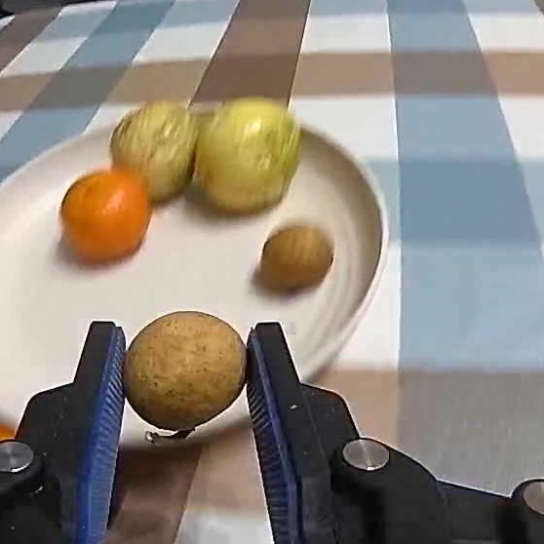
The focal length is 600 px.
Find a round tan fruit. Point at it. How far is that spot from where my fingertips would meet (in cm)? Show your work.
Where the fingertips would meet: pixel (189, 365), depth: about 12.9 cm
Round tan fruit: pixel (185, 368), depth: about 11.3 cm
Ahead = object depth - fingertip depth = 11.3 - 12.9 = -1.6 cm
Right of the fingertips: about -0.1 cm
Down from the fingertips: about -0.4 cm
Straight-line distance = sqrt(ahead^2 + right^2 + down^2) = sqrt((-1.6)^2 + (-0.1)^2 + (-0.4)^2) = 1.7 cm
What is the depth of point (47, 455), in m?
0.078
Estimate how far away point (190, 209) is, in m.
0.297
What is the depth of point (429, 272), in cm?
23.8
